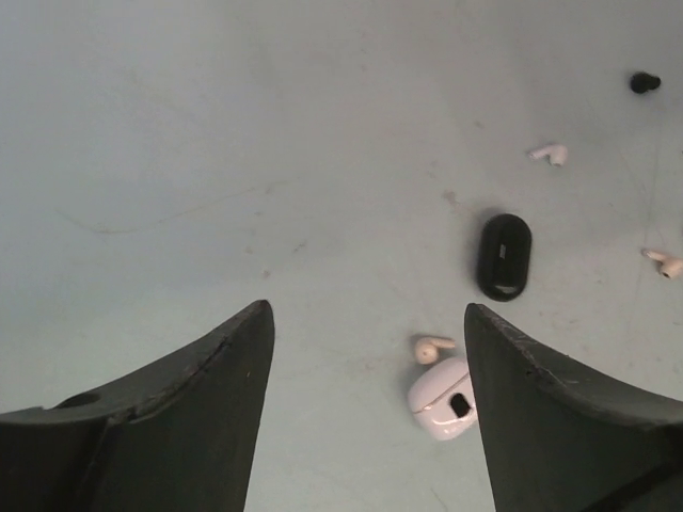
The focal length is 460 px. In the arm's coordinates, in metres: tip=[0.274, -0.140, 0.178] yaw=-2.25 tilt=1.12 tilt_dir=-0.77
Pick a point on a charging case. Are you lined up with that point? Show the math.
Charging case: pixel (440, 397)
Spot straight below the gripper: (322, 339)
Gap right in the picture ≈ 0.076 m
Gap up in the picture ≈ -0.038 m
Picture right, in the arm's axes = (cos(yaw), sin(yaw)) = (cos(-2.25), sin(-2.25)) = (-0.628, -0.778)
Picture up, in the arm's axes = (-sin(yaw), cos(yaw)) = (0.778, -0.628)
Move = gap right × picture right + gap up × picture up = 0.076 × (-0.628, -0.778) + (-0.038) × (0.778, -0.628) = (-0.077, -0.035) m
New position = tip + move = (0.274, -0.140) + (-0.077, -0.035) = (0.197, -0.175) m
Length of the move = √((-0.077)² + (-0.035)²) = 0.085 m
Lined up (within 0.02 m)? 0.085 ≥ 0.02, so no
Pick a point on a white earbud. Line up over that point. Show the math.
White earbud: pixel (427, 347)
Spot straight below the gripper: (322, 339)
Gap right in the picture ≈ 0.072 m
Gap up in the picture ≈ -0.005 m
Picture right, in the arm's axes = (cos(yaw), sin(yaw)) = (cos(-2.25), sin(-2.25)) = (-0.628, -0.778)
Picture up, in the arm's axes = (-sin(yaw), cos(yaw)) = (0.778, -0.628)
Move = gap right × picture right + gap up × picture up = 0.072 × (-0.628, -0.778) + (-0.005) × (0.778, -0.628) = (-0.049, -0.053) m
New position = tip + move = (0.274, -0.140) + (-0.049, -0.053) = (0.225, -0.193) m
Length of the move = √((-0.049)² + (-0.053)²) = 0.072 m
Lined up before the move (within 0.02 m)? 0.072 ≥ 0.02, so no
